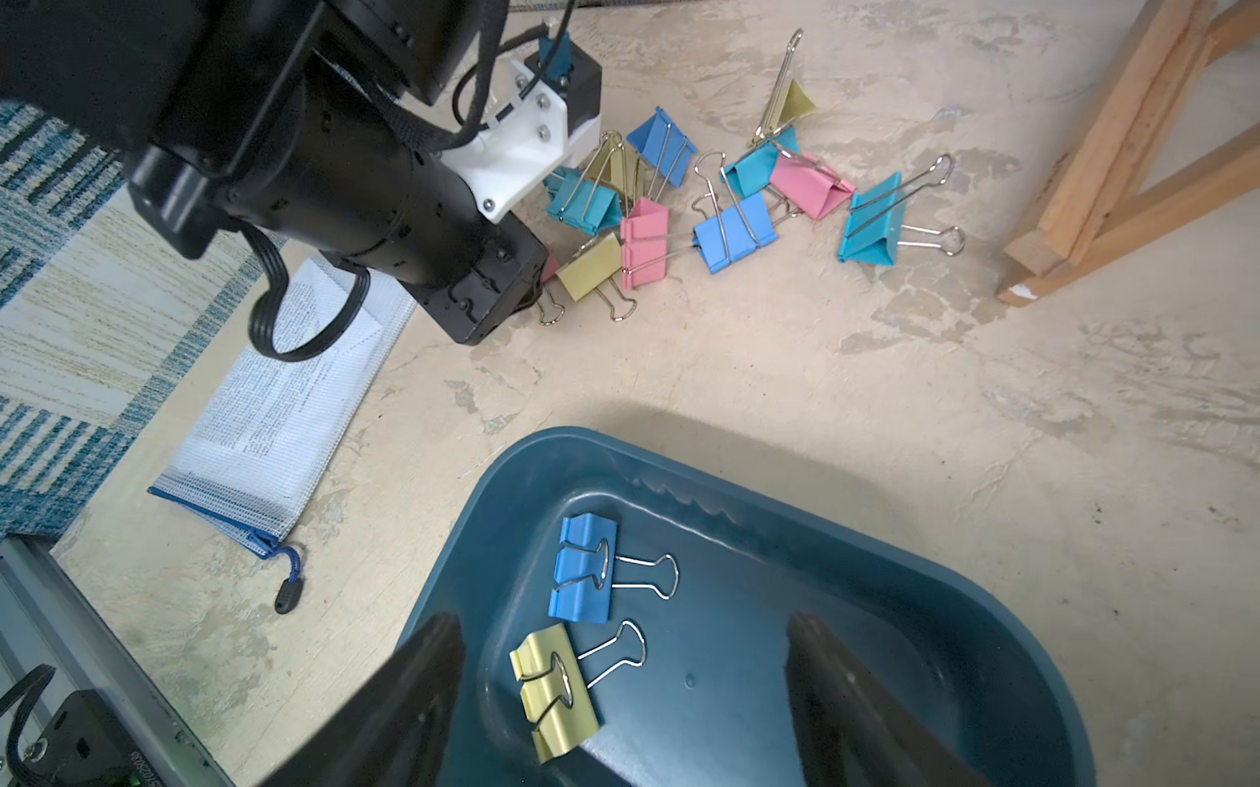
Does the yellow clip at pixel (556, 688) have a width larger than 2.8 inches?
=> no
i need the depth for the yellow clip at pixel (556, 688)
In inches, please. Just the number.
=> 8.5
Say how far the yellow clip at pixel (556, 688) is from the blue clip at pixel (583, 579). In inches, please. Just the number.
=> 1.9
